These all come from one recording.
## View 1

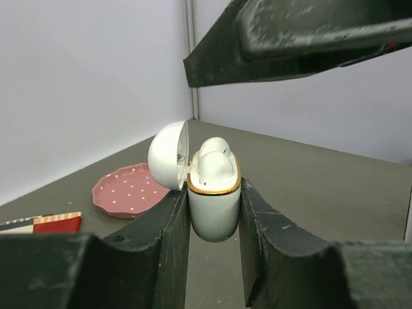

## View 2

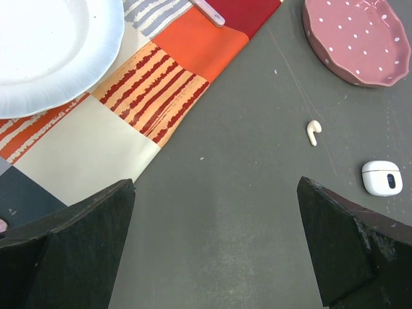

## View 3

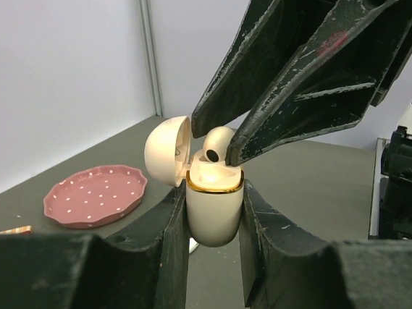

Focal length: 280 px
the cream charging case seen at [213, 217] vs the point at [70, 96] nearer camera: The cream charging case seen at [213, 217].
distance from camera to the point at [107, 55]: 32.8 inches.
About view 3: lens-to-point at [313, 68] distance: 4.2 inches.
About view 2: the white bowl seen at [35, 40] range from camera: 10.3 inches.
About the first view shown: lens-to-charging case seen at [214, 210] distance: 4.4 inches.
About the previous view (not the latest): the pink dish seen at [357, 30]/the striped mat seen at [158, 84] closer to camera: The striped mat.
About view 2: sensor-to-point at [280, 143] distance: 13.2 inches.
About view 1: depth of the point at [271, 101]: 35.2 inches.
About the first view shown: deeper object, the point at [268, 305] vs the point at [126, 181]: The point at [126, 181].
